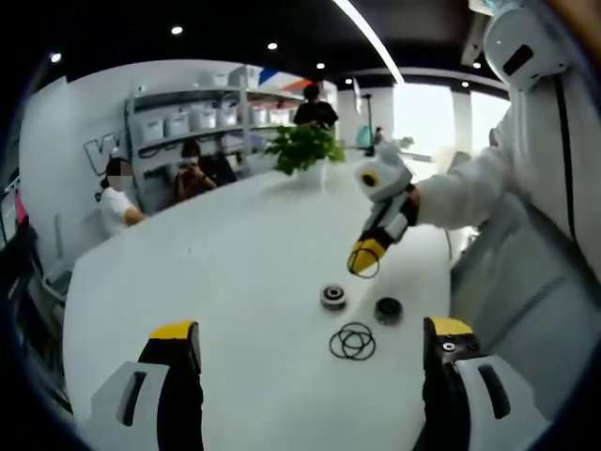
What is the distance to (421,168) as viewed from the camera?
4.252 ft

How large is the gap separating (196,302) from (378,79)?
5771 mm

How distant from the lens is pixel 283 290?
12.87 inches

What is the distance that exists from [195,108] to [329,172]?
2176 millimetres

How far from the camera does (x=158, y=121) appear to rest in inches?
51.87

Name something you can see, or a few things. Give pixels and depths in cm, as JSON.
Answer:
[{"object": "leafy plant", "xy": [302, 147], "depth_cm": 80.2}]

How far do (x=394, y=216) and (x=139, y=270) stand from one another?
1.976ft

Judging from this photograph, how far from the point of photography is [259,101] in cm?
273.6

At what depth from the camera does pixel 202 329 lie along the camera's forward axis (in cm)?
25.0

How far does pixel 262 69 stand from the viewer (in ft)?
8.543

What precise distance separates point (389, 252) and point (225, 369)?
0.371 meters

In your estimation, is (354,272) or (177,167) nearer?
(354,272)

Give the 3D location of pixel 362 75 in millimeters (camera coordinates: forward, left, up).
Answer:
(3715, -1359, 3827)

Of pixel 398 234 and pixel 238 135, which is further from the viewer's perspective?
pixel 238 135

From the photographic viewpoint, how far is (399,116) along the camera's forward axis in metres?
4.037

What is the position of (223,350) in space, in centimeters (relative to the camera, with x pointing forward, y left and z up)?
(21.9, 11.5, -16.5)

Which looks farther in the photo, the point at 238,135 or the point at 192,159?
the point at 238,135

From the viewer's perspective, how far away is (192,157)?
1.473m
